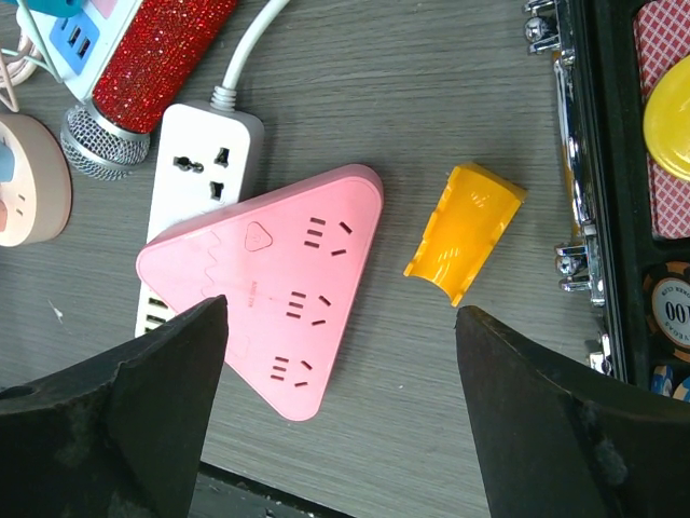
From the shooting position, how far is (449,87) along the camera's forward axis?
0.228 meters

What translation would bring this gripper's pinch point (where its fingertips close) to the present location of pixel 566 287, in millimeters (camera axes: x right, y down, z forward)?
(93, -5, 42)

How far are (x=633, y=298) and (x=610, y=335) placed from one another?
0.67 inches

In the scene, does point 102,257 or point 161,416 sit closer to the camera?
point 161,416

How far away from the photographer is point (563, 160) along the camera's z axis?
0.694 feet

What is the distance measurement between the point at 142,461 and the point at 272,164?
0.213 meters

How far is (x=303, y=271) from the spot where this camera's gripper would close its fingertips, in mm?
95

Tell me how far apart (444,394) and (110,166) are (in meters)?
0.242

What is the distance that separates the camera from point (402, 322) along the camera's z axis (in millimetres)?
268

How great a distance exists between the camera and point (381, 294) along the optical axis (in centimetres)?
27.0

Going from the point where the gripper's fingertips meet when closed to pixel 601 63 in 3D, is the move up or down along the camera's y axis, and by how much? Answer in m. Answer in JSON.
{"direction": "up", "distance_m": 0.087}

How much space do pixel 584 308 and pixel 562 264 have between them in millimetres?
49

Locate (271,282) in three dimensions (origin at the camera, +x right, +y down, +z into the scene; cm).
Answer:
(-3.9, 1.2, 24.5)

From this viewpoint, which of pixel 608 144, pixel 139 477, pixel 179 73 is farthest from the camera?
pixel 179 73

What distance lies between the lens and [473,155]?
0.231 metres

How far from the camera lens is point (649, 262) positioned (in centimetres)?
18.2

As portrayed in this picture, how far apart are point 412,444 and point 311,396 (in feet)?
0.234

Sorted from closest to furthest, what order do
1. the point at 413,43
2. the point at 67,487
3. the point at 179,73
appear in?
1. the point at 67,487
2. the point at 413,43
3. the point at 179,73

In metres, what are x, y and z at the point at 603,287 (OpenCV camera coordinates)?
(0.103, 0.011, 0.183)

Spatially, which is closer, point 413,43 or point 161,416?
point 161,416

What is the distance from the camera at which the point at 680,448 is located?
0.048m

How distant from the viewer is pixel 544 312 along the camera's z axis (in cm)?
23.3

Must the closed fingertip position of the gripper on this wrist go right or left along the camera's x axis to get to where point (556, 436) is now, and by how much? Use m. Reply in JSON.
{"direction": "right", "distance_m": 0.037}

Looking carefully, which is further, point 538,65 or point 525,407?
point 538,65

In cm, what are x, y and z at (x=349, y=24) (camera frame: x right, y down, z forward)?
(0.3, -12.2, 24.2)

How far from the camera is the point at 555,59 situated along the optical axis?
19.7 cm

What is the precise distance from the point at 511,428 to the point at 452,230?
13.0 cm
